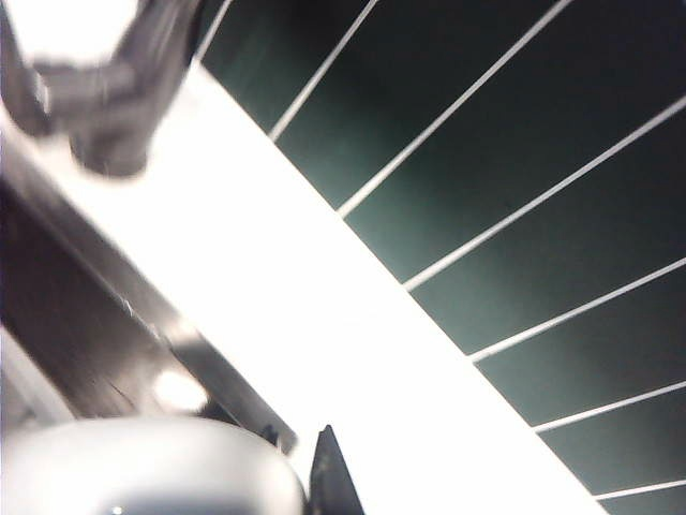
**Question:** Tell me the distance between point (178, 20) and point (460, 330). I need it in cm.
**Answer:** roughly 27.7 cm

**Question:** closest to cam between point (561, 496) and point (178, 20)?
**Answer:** point (178, 20)

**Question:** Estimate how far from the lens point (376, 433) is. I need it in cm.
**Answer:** roughly 36.8 cm

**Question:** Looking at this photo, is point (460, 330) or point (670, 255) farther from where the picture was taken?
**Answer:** point (460, 330)

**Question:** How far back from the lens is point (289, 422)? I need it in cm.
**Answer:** roughly 32.7 cm

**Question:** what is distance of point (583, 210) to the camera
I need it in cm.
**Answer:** roughly 29.1 cm

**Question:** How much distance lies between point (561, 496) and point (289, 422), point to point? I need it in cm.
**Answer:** roughly 22.8 cm

